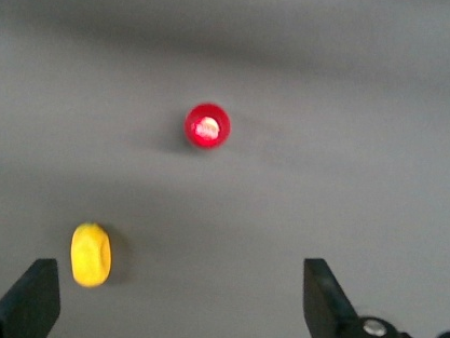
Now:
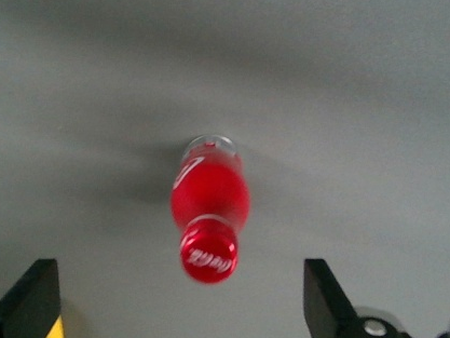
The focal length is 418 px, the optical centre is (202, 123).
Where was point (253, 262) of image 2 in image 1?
[240, 193]
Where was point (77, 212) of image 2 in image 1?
[117, 162]
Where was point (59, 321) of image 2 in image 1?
[107, 241]
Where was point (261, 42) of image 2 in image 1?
[236, 42]
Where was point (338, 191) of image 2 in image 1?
[294, 139]
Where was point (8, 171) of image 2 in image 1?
[70, 136]
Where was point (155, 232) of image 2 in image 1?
[172, 174]
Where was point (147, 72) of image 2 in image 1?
[162, 65]
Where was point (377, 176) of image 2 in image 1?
[319, 127]
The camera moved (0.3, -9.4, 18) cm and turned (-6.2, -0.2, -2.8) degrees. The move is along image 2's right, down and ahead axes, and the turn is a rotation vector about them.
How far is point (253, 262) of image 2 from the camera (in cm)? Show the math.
Same point in image 1: (240, 193)
Lens distortion: small
Without the rotation = (240, 193) rotated by (6.2, 0.2, 2.8) degrees = (239, 149)
Disparity in y = 149 - 262 = -113 px
Pixels from centre = 149 - 123 = 26 px
Depth = (focal length · move down - pixels from centre · move ahead) / disparity = (418 · (-9.4) - 26 · 18) / (-113) = (-3929.2 - 468) / (-113) = -4397.2 / (-113) = 38.9 cm
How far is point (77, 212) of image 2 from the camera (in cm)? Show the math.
Same point in image 1: (117, 162)
Lens distortion: small
Without the rotation = (117, 162) rotated by (6.2, 0.2, 2.8) degrees = (118, 113)
Disparity in y = 113 - 212 = -99 px
Pixels from centre = 113 - 123 = -10 px
Depth = (focal length · move down - pixels from centre · move ahead) / disparity = (418 · (-9.4) - (-10) · 18) / (-99) = (-3929.2 - (-180)) / (-99) = -3749.2 / (-99) = 37.9 cm
